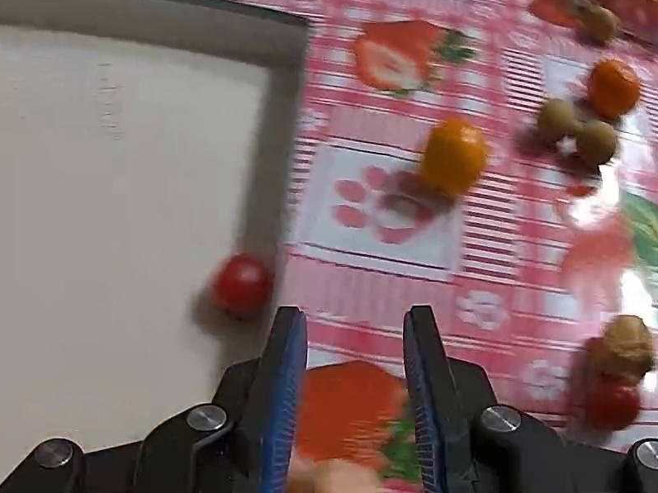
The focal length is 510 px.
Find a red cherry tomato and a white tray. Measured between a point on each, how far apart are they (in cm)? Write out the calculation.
Red cherry tomato: at (241, 291), depth ≈ 18.0 cm
White tray: at (2, 272), depth ≈ 17.2 cm
Offset in the image plane ≈ 10.4 cm
Depth offset = 18.0 - 17.2 = 0.8 cm
Straight-line distance = √(offset in the image plane² + depth offset²) = √(10.4² + 0.8²) = 10.4 cm
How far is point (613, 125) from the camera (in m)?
0.29
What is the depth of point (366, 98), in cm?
28.5
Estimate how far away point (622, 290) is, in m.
0.21
